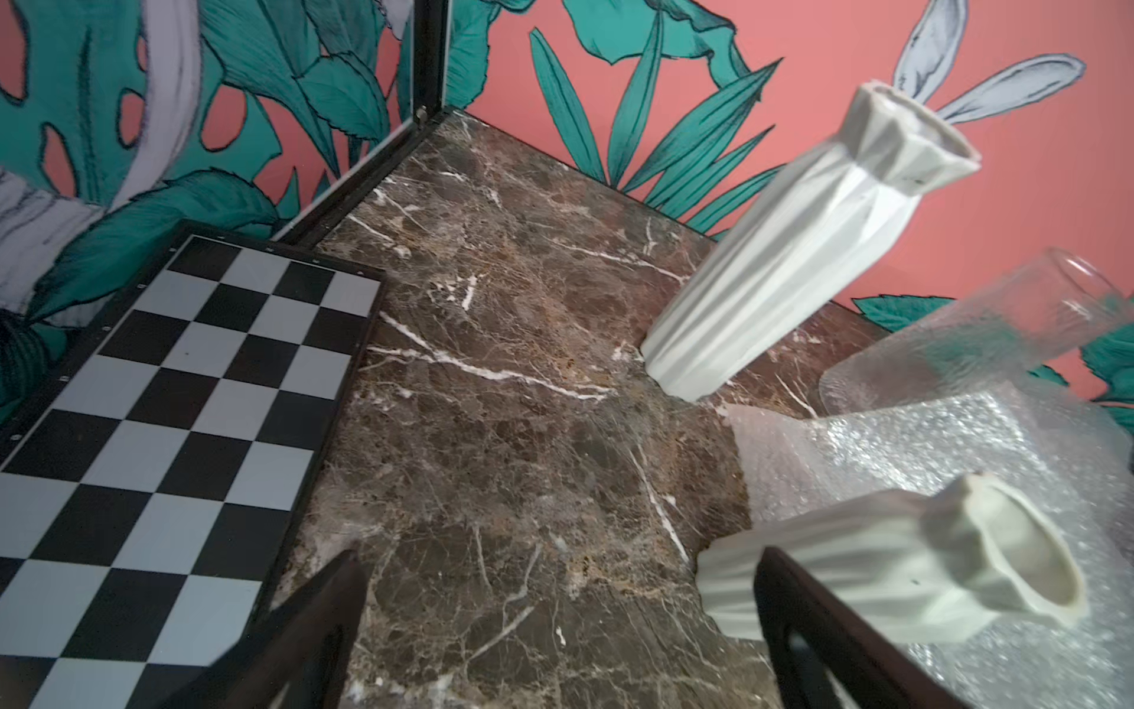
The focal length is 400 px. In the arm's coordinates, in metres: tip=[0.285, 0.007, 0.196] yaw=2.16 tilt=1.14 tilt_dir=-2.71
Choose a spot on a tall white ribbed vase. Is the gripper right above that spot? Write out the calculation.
Tall white ribbed vase: at (828, 217)
Going straight down, the gripper lands at: (458, 624)
Error right in the image ≈ 0.156 m
Error up in the image ≈ 0.170 m
Image right, in the arm's axes = (cos(yaw), sin(yaw)) = (cos(2.16), sin(2.16)) = (-0.556, 0.831)
Image up, in the arm's axes = (-sin(yaw), cos(yaw)) = (-0.831, -0.556)
Move = error right × image right + error up × image up = 0.156 × (-0.556, 0.831) + 0.170 × (-0.831, -0.556) = (-0.228, 0.035) m
Target = tip + move = (0.285, 0.007) + (-0.228, 0.035) = (0.057, 0.042) m
Distance to move = √((-0.228)² + 0.035²) = 0.231 m
Lined up (within 0.02 m)? 0.231 ≥ 0.02, so no
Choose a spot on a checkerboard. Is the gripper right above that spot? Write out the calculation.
Checkerboard: at (159, 461)
Going straight down, the gripper lands at: (458, 624)
Error right in the image ≈ -0.169 m
Error up in the image ≈ 0.062 m
Image right, in the arm's axes = (cos(yaw), sin(yaw)) = (cos(2.16), sin(2.16)) = (-0.556, 0.831)
Image up, in the arm's axes = (-sin(yaw), cos(yaw)) = (-0.831, -0.556)
Move = error right × image right + error up × image up = -0.169 × (-0.556, 0.831) + 0.062 × (-0.831, -0.556) = (0.042, -0.175) m
Target = tip + move = (0.285, 0.007) + (0.042, -0.175) = (0.327, -0.168) m
Distance to move = √(0.042² + (-0.175)²) = 0.180 m
Lined up (within 0.02 m)? 0.180 ≥ 0.02, so no
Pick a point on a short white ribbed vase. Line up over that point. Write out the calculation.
Short white ribbed vase: at (947, 562)
Going straight down, the gripper lands at: (458, 624)
Error right in the image ≈ 0.168 m
Error up in the image ≈ 0.012 m
Image right, in the arm's axes = (cos(yaw), sin(yaw)) = (cos(2.16), sin(2.16)) = (-0.556, 0.831)
Image up, in the arm's axes = (-sin(yaw), cos(yaw)) = (-0.831, -0.556)
Move = error right × image right + error up × image up = 0.168 × (-0.556, 0.831) + 0.012 × (-0.831, -0.556) = (-0.103, 0.133) m
Target = tip + move = (0.285, 0.007) + (-0.103, 0.133) = (0.182, 0.140) m
Distance to move = √((-0.103)² + 0.133²) = 0.168 m
Lined up to begin with (within 0.02 m)? 0.168 ≥ 0.02, so no
